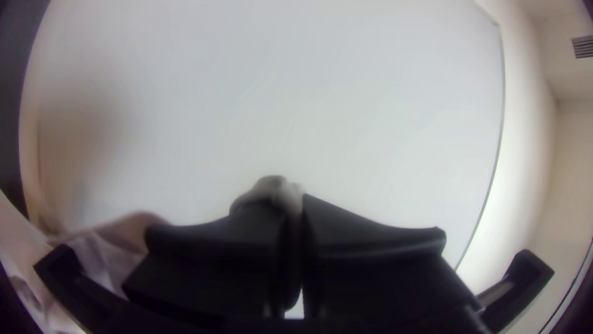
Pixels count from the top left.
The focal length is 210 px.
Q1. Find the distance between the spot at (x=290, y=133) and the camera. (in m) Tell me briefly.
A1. Along the camera's viewing axis, the spot at (x=290, y=133) is 0.441 m out.

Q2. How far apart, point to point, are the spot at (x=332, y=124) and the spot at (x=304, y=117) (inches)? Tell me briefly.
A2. The straight-line distance between the spot at (x=332, y=124) and the spot at (x=304, y=117) is 2.4 in.

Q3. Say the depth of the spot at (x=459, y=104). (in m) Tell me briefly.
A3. The spot at (x=459, y=104) appears at a camera distance of 0.472 m.

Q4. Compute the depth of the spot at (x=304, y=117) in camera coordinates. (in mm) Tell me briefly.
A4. In camera coordinates, the spot at (x=304, y=117) has a depth of 440 mm.

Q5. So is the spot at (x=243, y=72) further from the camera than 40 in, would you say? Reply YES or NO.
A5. NO

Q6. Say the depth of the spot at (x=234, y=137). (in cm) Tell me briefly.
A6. Along the camera's viewing axis, the spot at (x=234, y=137) is 43.3 cm out.

